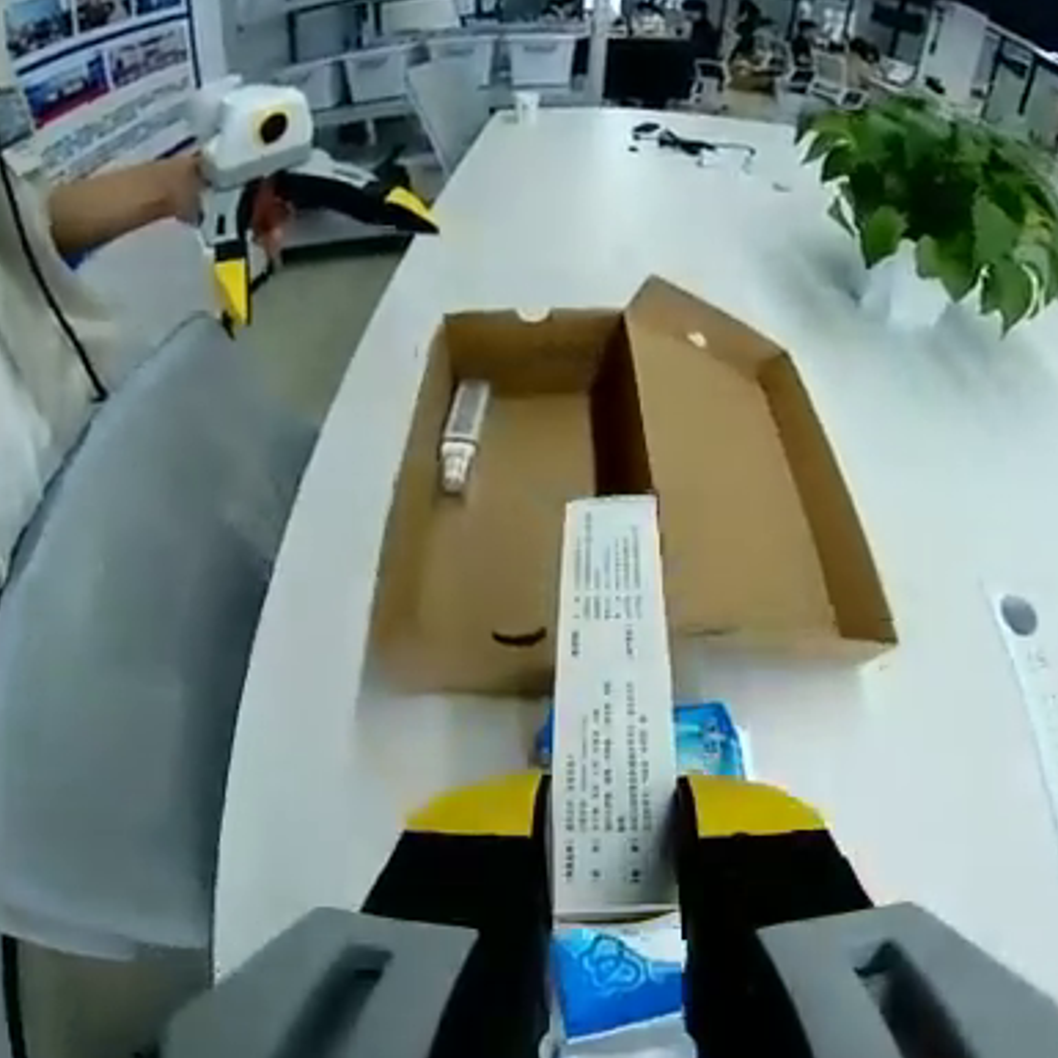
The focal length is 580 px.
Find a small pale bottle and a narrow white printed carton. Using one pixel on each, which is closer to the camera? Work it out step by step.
Small pale bottle: at (463, 435), depth ~ 43.7 cm
Narrow white printed carton: at (616, 699), depth ~ 12.9 cm
Comparison: 12.9 < 43.7
Answer: narrow white printed carton
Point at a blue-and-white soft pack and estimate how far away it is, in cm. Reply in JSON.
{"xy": [622, 1001], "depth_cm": 20.9}
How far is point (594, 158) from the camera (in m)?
1.015
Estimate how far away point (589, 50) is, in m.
1.669
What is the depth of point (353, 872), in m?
0.264
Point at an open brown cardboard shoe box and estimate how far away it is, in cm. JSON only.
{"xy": [644, 479], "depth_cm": 35.6}
